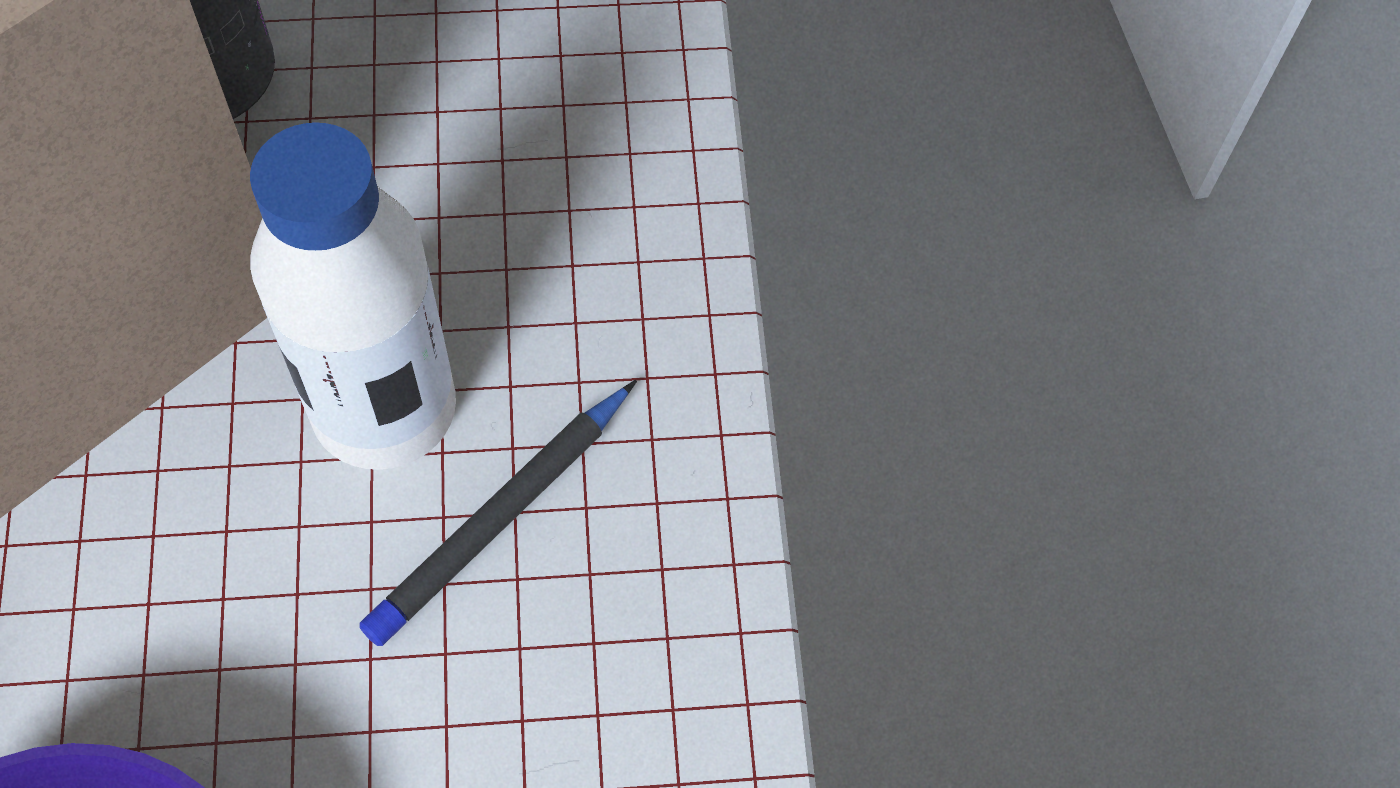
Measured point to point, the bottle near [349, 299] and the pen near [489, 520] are 9.6 cm apart.
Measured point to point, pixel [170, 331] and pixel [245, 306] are 2.8 cm apart.
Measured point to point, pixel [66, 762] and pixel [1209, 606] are 112.4 cm apart.
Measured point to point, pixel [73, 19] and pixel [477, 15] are 22.4 cm apart.
